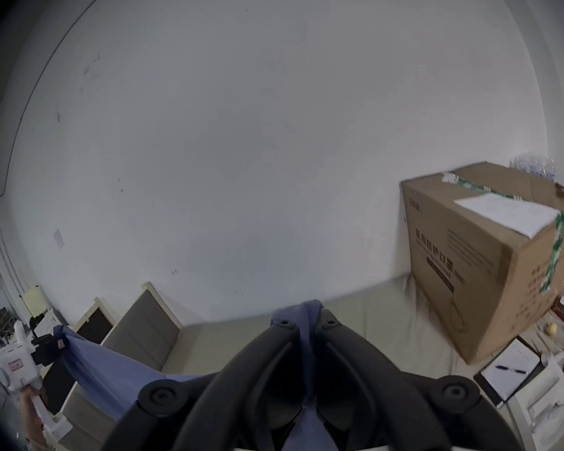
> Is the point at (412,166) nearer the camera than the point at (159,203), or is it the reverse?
the point at (412,166)
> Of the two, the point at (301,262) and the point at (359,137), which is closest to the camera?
the point at (359,137)
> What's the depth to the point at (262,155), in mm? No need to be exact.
around 801 millimeters
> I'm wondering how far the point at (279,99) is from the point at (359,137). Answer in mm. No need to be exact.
around 353 millimeters
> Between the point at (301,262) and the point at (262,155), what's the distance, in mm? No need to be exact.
around 520 millimeters
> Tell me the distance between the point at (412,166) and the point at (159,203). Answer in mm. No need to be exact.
around 1202 millimeters
